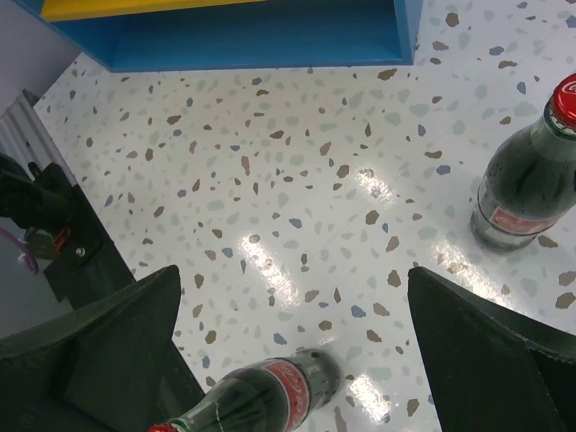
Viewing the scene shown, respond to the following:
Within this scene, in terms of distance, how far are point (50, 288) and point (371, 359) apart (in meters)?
0.512

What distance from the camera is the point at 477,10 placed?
48.3 cm

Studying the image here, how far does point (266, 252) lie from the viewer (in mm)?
512

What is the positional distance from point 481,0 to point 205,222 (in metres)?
0.456

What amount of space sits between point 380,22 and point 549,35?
0.198 metres

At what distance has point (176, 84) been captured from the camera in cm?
63.5

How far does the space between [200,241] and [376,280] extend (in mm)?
249

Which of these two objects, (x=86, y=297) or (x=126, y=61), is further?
(x=126, y=61)

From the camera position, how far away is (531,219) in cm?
26.1

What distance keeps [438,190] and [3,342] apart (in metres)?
0.442

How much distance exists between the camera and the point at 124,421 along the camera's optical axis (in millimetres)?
101

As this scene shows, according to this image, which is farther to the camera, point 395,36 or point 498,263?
point 395,36

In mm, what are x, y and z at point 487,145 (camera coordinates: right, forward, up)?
(228, 443, 80)

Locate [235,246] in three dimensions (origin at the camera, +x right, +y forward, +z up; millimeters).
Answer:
(-70, 530, -41)

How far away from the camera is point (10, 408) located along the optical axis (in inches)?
2.42

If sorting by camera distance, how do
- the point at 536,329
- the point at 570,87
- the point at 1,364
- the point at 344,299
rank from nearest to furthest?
the point at 1,364 → the point at 536,329 → the point at 570,87 → the point at 344,299

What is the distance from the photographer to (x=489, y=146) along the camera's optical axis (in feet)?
1.451

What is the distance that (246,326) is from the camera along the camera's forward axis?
1.635ft

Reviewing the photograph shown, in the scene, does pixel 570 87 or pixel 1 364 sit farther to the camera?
pixel 570 87

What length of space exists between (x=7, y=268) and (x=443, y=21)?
776 mm

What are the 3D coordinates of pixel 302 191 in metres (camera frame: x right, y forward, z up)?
(0.019, 0.513, 0.032)

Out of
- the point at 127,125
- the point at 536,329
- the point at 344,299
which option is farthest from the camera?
the point at 127,125

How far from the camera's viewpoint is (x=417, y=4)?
46.6 centimetres
